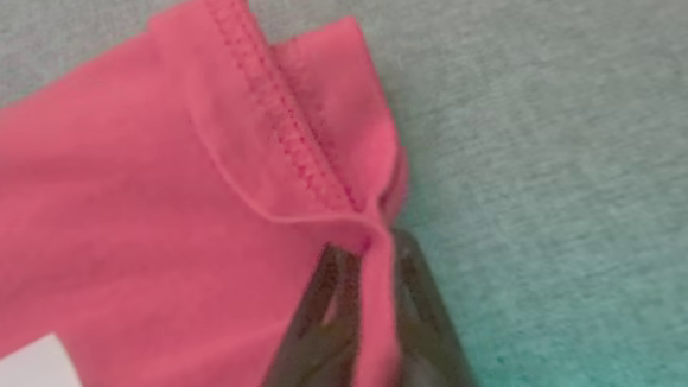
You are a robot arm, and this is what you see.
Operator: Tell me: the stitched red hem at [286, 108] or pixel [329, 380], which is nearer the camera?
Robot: Pixel [329, 380]
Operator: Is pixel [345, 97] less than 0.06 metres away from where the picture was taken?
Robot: No
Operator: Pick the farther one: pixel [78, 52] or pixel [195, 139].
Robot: Pixel [78, 52]
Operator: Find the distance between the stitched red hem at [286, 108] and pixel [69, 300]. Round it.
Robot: Approx. 0.05 metres
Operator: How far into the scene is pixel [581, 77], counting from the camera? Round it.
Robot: Approx. 0.11 metres
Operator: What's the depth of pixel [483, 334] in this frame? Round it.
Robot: Approx. 0.09 metres
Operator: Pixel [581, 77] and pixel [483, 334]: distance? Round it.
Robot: Approx. 0.05 metres
